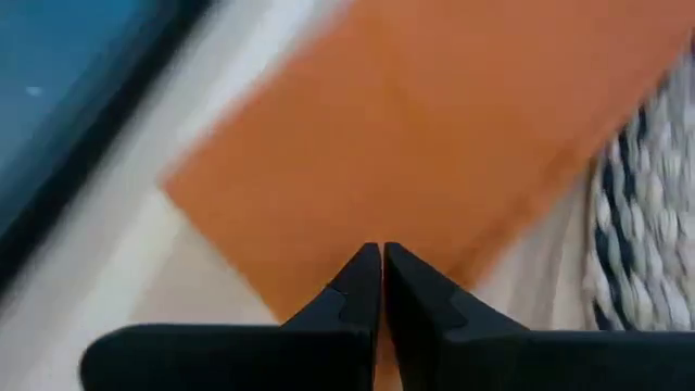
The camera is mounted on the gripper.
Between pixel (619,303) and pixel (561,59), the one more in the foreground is pixel (619,303).
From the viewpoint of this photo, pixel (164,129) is 0.154 m away.
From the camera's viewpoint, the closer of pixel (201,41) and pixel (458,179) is pixel (458,179).
